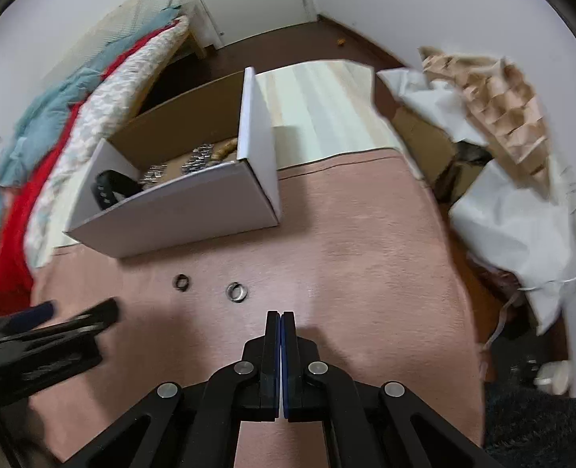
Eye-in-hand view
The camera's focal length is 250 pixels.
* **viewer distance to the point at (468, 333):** 12 cm
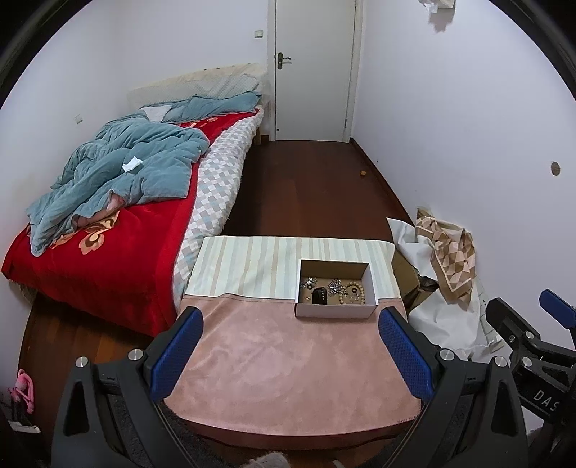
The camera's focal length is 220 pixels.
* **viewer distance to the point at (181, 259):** 57 cm
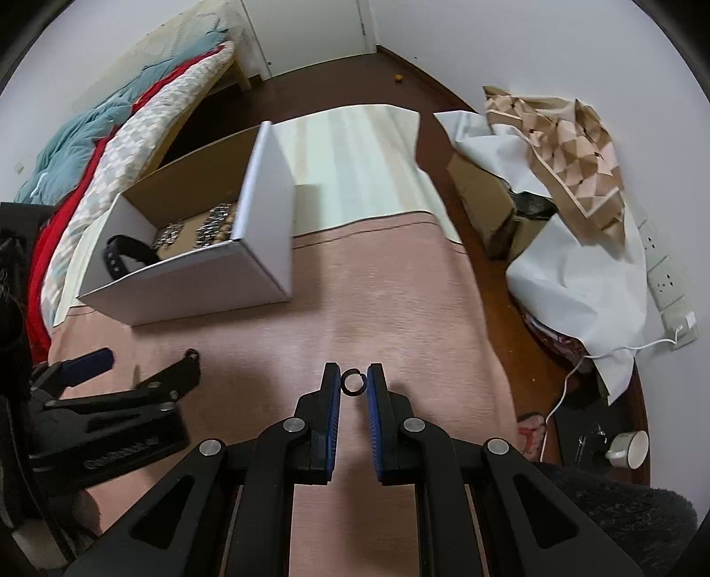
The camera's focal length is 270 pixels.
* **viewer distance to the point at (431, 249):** 18 cm
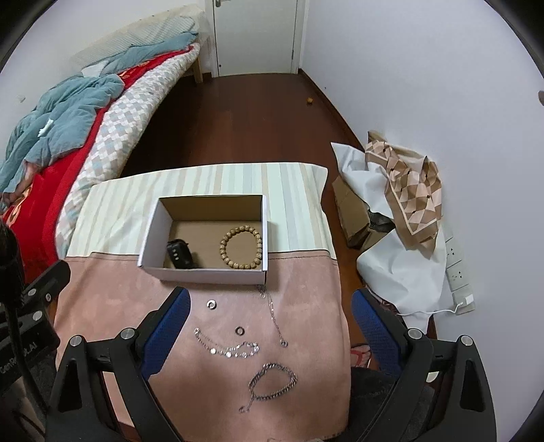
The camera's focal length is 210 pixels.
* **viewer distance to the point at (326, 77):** 130 cm
